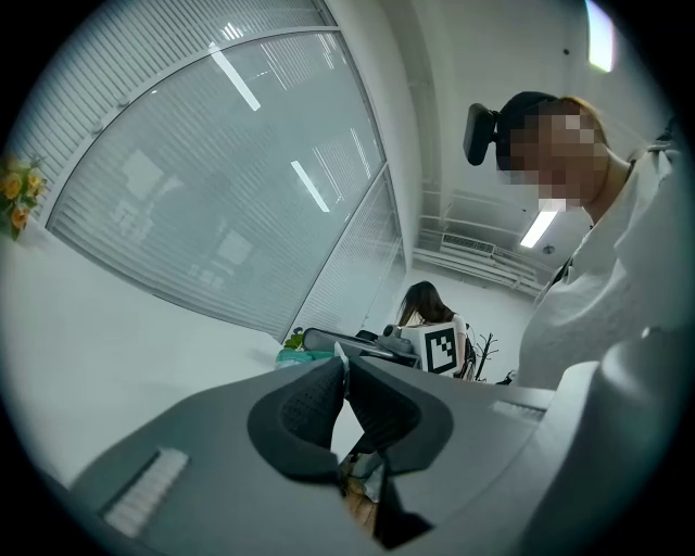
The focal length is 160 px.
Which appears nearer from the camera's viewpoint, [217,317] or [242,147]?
[242,147]

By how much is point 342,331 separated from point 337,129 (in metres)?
1.500

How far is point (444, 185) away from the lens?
2.090 m

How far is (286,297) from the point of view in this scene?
80.6 cm

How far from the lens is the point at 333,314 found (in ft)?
4.028

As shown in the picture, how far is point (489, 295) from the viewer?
2.569m

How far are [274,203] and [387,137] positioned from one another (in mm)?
1192

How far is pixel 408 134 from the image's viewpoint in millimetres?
1459

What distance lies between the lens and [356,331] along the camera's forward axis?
1.744m

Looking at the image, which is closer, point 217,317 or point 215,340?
point 215,340

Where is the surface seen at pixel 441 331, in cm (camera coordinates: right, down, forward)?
(11.3, 6.7, 17.6)

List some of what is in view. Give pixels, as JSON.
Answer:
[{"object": "pouch", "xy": [340, 350]}]

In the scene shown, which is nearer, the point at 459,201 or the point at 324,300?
the point at 324,300

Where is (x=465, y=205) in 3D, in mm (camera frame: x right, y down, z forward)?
(1916, -1151, 2220)

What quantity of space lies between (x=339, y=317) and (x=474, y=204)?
8.801 feet

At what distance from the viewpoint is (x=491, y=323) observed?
236.1cm

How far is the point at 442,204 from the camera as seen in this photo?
2.410 meters

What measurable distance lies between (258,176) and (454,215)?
3.037 metres
